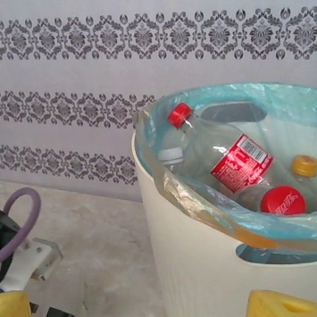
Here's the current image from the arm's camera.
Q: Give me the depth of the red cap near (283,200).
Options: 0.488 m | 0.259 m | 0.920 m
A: 0.259 m
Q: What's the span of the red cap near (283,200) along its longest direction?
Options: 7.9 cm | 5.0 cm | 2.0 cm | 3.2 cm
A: 3.2 cm
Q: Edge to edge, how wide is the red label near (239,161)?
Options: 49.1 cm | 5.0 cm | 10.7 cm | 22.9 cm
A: 5.0 cm
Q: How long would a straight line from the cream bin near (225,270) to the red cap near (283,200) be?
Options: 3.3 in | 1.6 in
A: 3.3 in
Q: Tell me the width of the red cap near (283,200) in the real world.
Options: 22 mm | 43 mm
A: 22 mm
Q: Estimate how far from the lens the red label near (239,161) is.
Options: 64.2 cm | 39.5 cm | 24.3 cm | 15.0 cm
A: 39.5 cm
